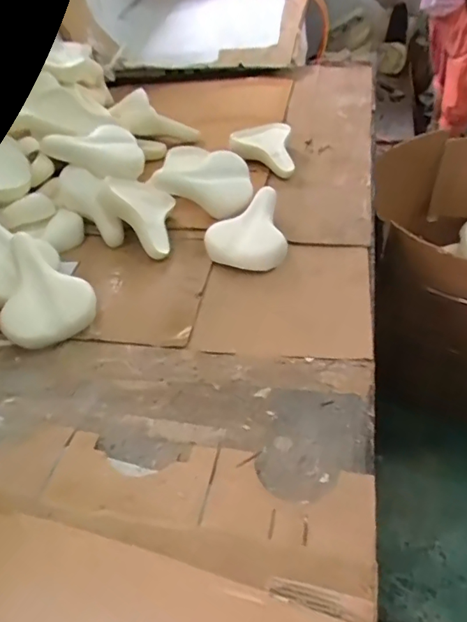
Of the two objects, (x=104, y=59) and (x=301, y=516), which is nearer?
(x=301, y=516)

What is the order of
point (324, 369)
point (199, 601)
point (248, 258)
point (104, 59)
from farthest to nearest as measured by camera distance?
1. point (104, 59)
2. point (248, 258)
3. point (324, 369)
4. point (199, 601)

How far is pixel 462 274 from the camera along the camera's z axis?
122.1 cm

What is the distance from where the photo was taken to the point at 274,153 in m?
1.488

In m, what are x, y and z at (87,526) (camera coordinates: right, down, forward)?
(-0.204, 0.302, 0.677)

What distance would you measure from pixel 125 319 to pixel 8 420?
13.08 inches

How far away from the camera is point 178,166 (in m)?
1.308

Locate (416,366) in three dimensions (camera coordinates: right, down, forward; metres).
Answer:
(0.590, 0.178, 1.559)

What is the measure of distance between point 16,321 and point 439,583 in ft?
4.075

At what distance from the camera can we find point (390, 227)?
129.2cm

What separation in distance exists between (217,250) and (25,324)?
0.448m

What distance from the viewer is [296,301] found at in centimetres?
111.7

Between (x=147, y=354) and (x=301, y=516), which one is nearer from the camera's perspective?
(x=301, y=516)

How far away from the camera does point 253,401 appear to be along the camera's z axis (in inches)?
33.77

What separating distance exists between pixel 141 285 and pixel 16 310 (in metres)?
0.282

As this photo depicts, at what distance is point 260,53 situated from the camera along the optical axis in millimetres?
2194

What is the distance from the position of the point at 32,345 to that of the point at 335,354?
24.81 inches

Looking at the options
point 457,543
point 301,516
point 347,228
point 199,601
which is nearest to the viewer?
point 199,601

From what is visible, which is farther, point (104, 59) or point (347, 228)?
point (104, 59)

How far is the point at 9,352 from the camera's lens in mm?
1018

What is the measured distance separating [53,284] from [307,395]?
23.11 inches

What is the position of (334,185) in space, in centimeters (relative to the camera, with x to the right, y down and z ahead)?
(30.3, -37.6, 145.1)

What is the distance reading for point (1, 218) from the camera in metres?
1.248
